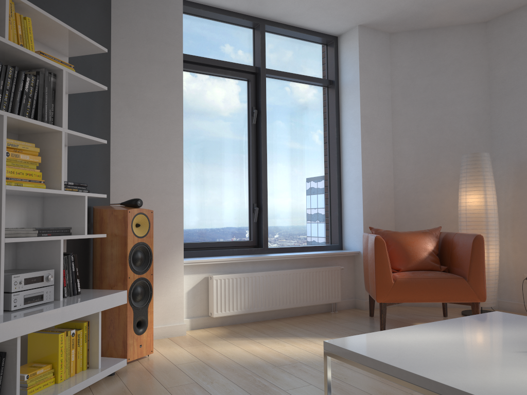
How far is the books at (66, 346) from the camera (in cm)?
247.6
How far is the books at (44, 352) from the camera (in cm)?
244.6
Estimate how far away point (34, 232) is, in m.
2.509
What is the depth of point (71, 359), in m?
2.520
